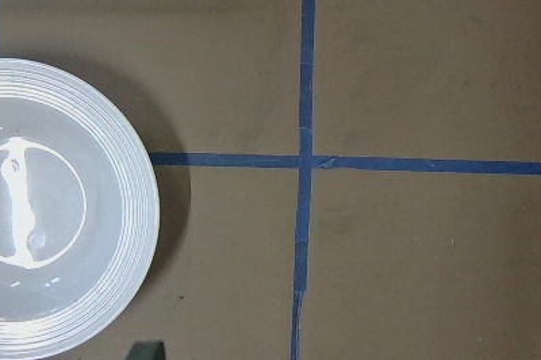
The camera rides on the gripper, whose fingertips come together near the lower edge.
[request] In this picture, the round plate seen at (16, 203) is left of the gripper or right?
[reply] left
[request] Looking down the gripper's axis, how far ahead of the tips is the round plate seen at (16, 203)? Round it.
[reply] 0.32 m
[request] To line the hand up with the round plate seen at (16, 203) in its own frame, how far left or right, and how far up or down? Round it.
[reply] 0.24 m left, 0.03 m down
